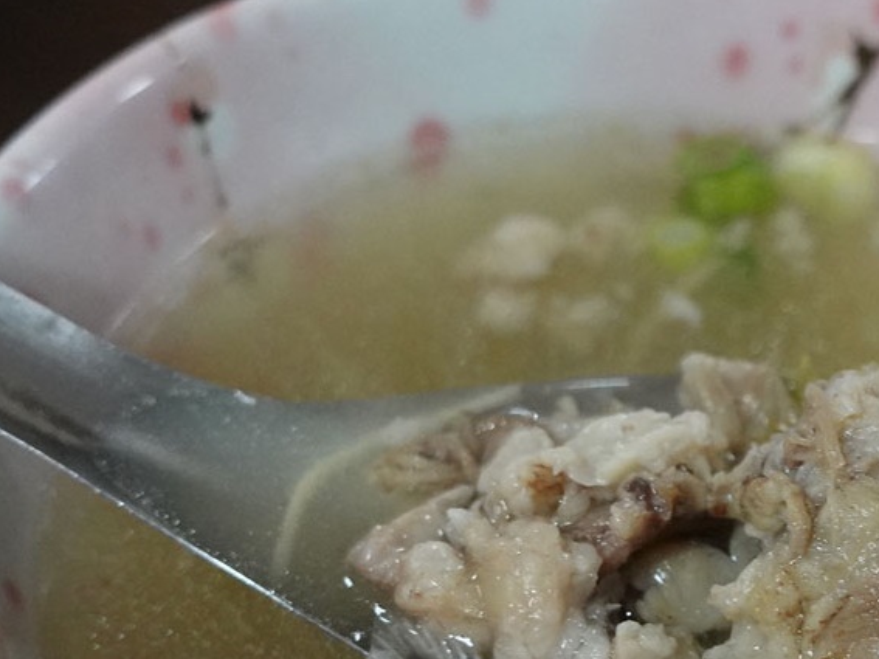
The chopped green onion at pixel (827,177) — how wide is it in reality?
0.3 inches.

Next: the chopped green onion at pixel (827,177) or the shredded pork meat at pixel (734,546), which is closer to the camera?
(A) the shredded pork meat
(B) the chopped green onion
A

how far the shredded pork meat at pixel (734,546) from the chopped green onion at pixel (827,177)
(A) 1.0 inches
(B) 2.1 inches
B

